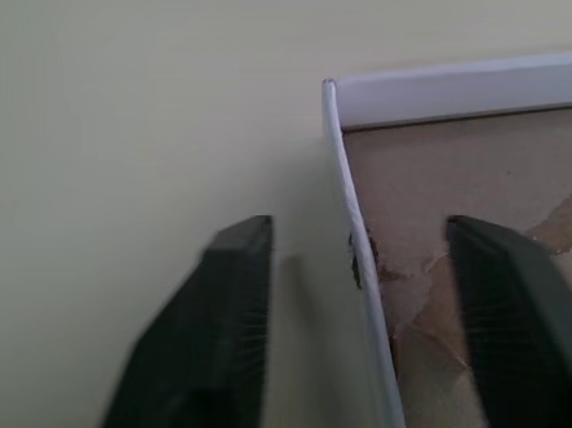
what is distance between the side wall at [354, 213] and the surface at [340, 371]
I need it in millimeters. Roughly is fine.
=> 32
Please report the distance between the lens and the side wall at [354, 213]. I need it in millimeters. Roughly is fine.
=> 102
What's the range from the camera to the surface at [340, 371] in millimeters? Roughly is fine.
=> 103
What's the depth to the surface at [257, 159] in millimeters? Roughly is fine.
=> 127
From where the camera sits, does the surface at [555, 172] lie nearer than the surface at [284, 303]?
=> No
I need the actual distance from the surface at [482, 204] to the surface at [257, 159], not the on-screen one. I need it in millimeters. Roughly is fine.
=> 58
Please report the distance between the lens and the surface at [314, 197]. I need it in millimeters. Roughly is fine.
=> 121
